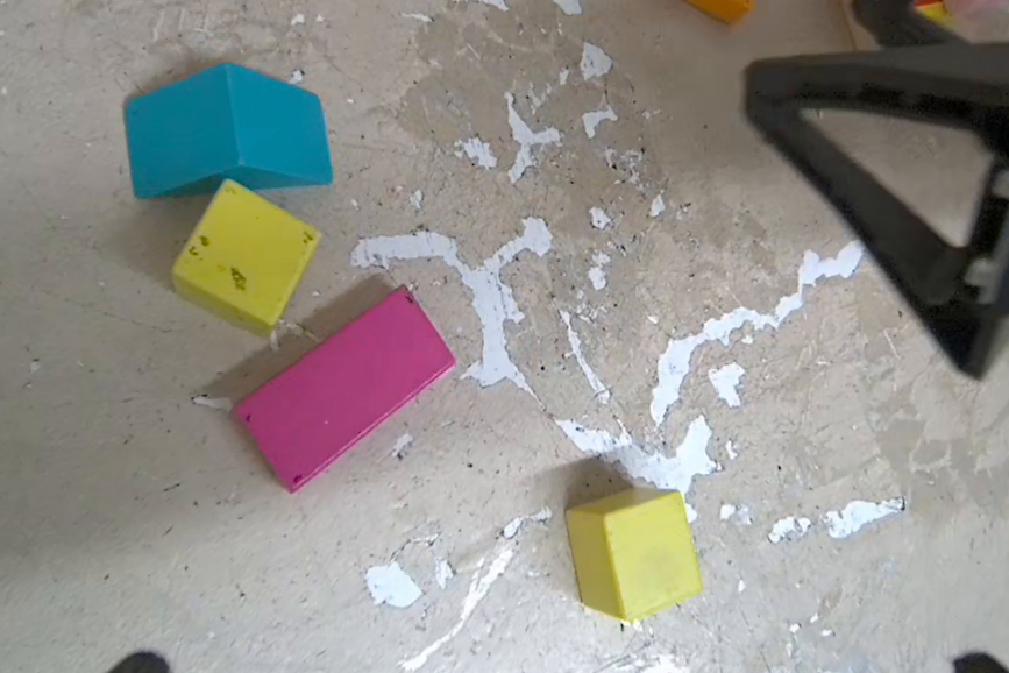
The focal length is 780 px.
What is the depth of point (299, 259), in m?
0.221
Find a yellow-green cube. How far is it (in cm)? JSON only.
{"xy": [243, 254], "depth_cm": 21.5}
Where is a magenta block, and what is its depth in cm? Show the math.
Pixel: (342, 385)
Opposite edges: (260, 452), (433, 325)
Size in pixels = √((433 - 260)² + (452 - 325)²) = 215 px
Physical size ≈ 6.0 cm
Distance from the camera = focal length · physical size / size in pixels = 780 · 6.0 / 215 = 21.8 cm
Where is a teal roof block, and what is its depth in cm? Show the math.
Pixel: (226, 129)
Opposite edges: (222, 63), (231, 179)
Size in pixels = √((231 - 222)² + (179 - 63)²) = 116 px
Physical size ≈ 3.2 cm
Distance from the camera = focal length · physical size / size in pixels = 780 · 3.2 / 116 = 21.5 cm
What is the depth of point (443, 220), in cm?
27.2
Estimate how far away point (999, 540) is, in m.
0.344
